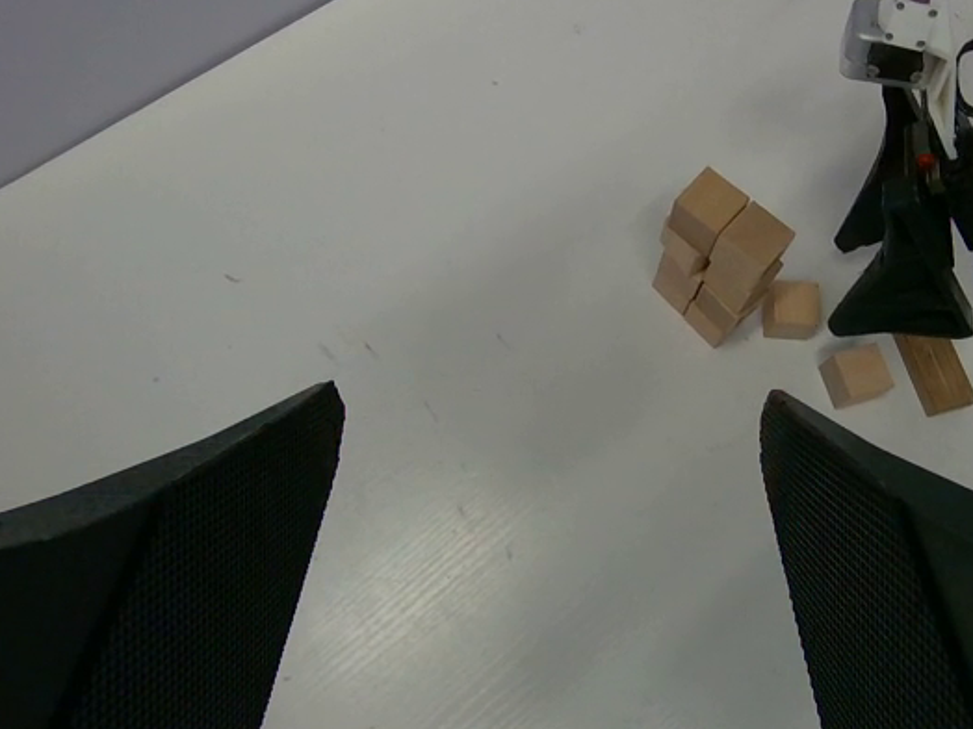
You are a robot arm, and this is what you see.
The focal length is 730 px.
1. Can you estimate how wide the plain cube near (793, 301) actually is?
Somewhere near 0.035 metres.
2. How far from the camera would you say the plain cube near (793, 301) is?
0.466 metres from the camera.
